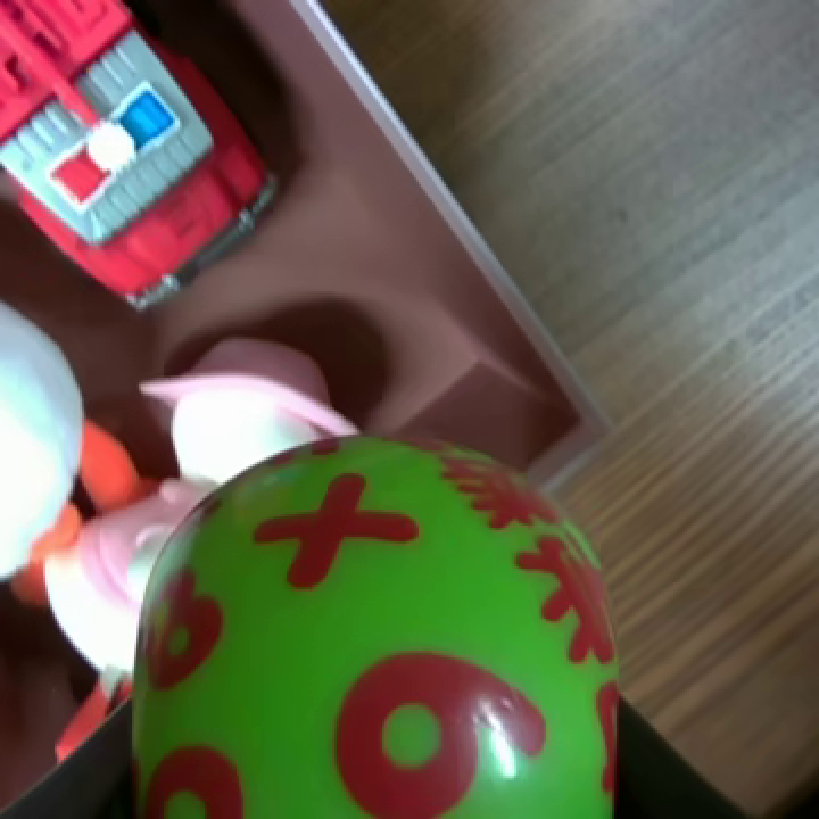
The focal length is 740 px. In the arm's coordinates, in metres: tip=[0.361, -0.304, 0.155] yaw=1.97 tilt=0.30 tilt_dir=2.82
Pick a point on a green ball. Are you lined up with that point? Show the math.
Green ball: at (374, 667)
Where the gripper would land: (297, 432)
Gap right in the picture ≈ -0.006 m (measured parallel to the ground, though from here the point appears right of the landing spot)
Gap up in the picture ≈ 0.021 m (measured parallel to the ground, though from here the point appears below the landing spot)
Picture right, in the arm's axes = (cos(yaw), sin(yaw)) = (cos(1.97), sin(1.97)) = (-0.389, 0.921)
Picture up, in the arm's axes = (-sin(yaw), cos(yaw)) = (-0.921, -0.389)
Move = gap right · picture right + gap up · picture up = -0.006 · (-0.389, 0.921) + 0.021 · (-0.921, -0.389) = (-0.017, -0.014) m
Goal = tip + move = (0.361, -0.304) + (-0.017, -0.014) = (0.344, -0.318) m
Distance to move = √((-0.017)² + (-0.014)²) = 0.022 m
Lined up (within 0.02 m)? 0.022 ≥ 0.02, so no
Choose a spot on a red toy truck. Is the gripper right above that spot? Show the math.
Red toy truck: at (67, 98)
Where the gripper would land: (297, 432)
Gap right in the picture ≈ -0.049 m
Gap up in the picture ≈ 0.082 m
Picture right, in the arm's axes = (cos(yaw), sin(yaw)) = (cos(1.97), sin(1.97)) = (-0.389, 0.921)
Picture up, in the arm's axes = (-sin(yaw), cos(yaw)) = (-0.921, -0.389)
Move = gap right · picture right + gap up · picture up = -0.049 · (-0.389, 0.921) + 0.082 · (-0.921, -0.389) = (-0.056, -0.077) m
Goal = tip + move = (0.361, -0.304) + (-0.056, -0.077) = (0.305, -0.381) m
Distance to move = √((-0.056)² + (-0.077)²) = 0.095 m
Lined up (within 0.02 m)? 0.095 ≥ 0.02, so no
